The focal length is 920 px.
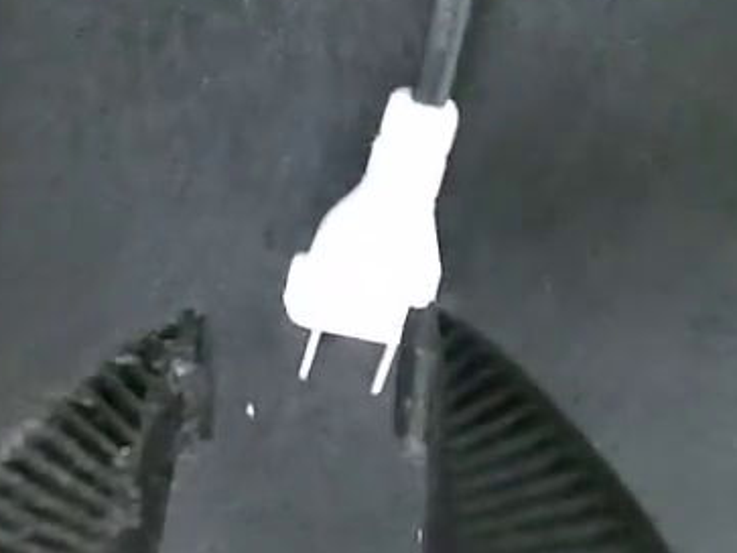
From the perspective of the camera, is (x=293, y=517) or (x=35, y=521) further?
(x=293, y=517)

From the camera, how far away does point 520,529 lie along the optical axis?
9.2cm

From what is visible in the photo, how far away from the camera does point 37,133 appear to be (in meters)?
0.134

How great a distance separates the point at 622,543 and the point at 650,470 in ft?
0.309

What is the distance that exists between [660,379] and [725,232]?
0.031m

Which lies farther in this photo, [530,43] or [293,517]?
[293,517]

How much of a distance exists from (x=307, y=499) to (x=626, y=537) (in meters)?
0.100

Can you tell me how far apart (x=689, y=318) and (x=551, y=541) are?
0.080m

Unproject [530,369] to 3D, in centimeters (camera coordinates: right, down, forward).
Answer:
(2.8, 1.6, 16.6)

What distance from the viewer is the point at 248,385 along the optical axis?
166 millimetres

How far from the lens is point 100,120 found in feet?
0.439

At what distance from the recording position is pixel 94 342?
0.521 ft

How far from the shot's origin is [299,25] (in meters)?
0.127

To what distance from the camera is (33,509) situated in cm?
8.9

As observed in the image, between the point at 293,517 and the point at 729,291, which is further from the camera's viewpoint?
the point at 293,517

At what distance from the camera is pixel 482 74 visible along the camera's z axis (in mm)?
132

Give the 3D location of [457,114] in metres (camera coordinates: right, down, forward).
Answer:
(0.013, -0.024, 0.136)

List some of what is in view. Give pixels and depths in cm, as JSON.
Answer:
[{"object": "prongs", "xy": [309, 354], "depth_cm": 16.2}, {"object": "loose two-prong plug", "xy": [374, 240], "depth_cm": 13.8}]
